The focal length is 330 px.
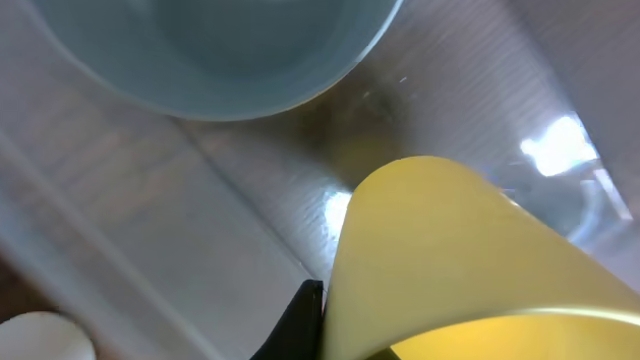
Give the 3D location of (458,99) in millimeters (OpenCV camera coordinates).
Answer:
(68, -40, 161)

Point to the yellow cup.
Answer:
(453, 250)

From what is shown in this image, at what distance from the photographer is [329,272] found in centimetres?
18.3

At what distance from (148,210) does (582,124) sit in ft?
0.747

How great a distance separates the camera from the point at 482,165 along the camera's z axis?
0.168 m

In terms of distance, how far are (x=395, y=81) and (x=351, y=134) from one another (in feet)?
0.107

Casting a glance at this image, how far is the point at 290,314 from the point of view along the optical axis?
71 millimetres

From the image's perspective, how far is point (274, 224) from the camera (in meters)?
0.176

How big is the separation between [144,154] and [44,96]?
0.177 ft

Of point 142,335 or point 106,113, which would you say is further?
point 142,335

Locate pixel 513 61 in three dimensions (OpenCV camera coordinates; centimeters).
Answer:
(9.3, -5.7, 15.7)

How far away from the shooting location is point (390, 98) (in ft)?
0.526

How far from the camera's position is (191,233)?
0.177 meters

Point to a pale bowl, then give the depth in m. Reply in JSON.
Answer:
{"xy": [219, 48], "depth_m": 0.151}

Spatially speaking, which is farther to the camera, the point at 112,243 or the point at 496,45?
the point at 112,243

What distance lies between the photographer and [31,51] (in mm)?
155

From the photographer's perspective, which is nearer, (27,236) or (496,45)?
(496,45)

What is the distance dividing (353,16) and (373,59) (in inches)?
0.83

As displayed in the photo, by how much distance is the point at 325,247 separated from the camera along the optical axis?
179 millimetres
